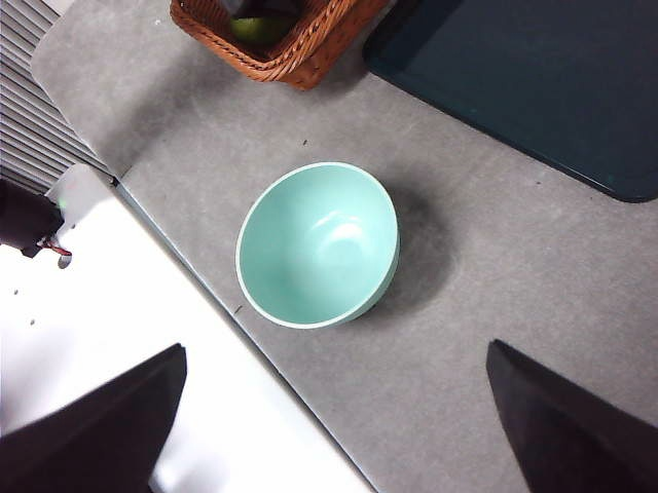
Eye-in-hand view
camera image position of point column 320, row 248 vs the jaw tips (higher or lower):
Higher.
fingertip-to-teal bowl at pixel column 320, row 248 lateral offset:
Left: 1.4 centimetres.
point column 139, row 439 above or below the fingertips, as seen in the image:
Below.
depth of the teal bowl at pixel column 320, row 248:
36.9 centimetres.
